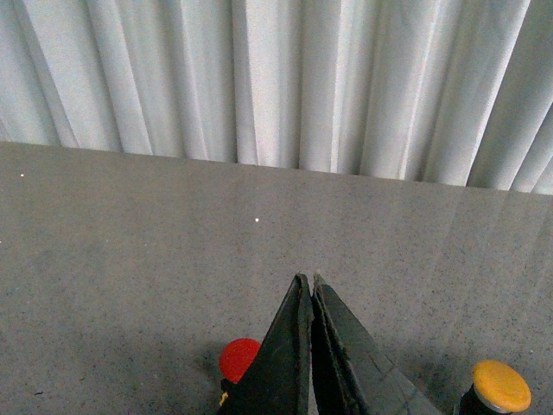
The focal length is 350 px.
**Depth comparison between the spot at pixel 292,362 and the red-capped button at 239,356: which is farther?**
the red-capped button at 239,356

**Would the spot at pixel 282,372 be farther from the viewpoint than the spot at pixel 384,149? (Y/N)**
N

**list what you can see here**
A grey tabletop, a pale curtain, dark gripper fingers, a red round object and a yellow-orange-topped one.

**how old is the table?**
can't tell from the photo

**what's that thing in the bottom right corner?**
black round object with a yellow-orange top

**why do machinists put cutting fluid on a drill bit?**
It cools and lubricates the bit so it cuts cleaner and lasts longer.

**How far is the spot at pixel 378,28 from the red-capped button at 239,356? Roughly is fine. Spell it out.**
fifty-six centimetres

